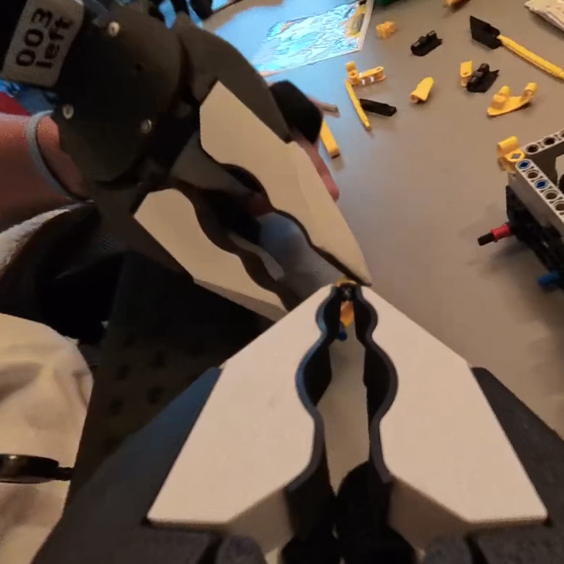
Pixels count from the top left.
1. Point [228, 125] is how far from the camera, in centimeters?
Approximately 18.2 cm.
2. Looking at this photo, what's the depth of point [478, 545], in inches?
Approximately 2.0 in.
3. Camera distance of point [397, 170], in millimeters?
Approximately 281 mm.
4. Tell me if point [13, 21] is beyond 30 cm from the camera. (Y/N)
N.
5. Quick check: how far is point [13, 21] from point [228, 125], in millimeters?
Approximately 76 mm.
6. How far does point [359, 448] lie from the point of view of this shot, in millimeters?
Approximately 170 mm.
